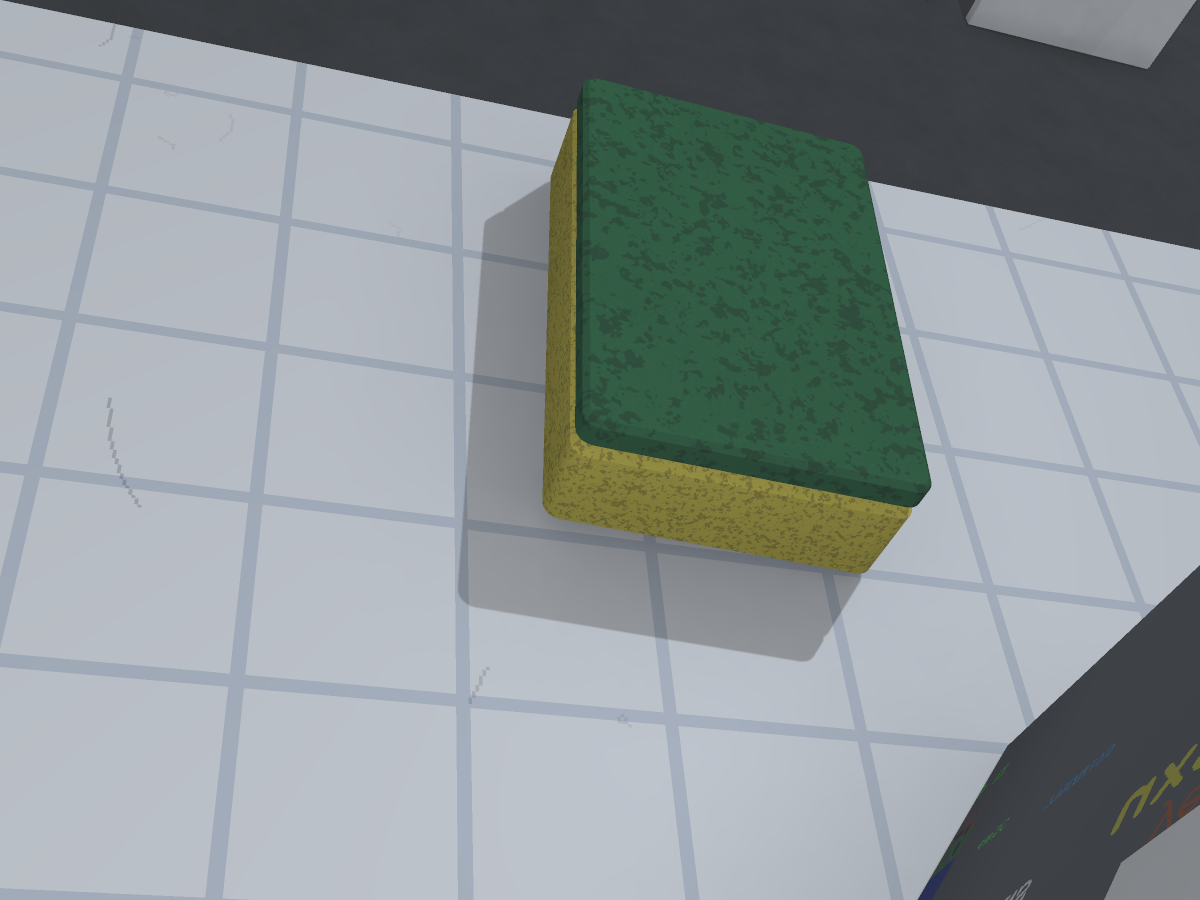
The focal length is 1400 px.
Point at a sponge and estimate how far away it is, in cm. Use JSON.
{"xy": [723, 337], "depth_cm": 23.5}
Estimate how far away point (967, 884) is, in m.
0.183
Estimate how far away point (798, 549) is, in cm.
23.8
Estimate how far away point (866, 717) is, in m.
0.226
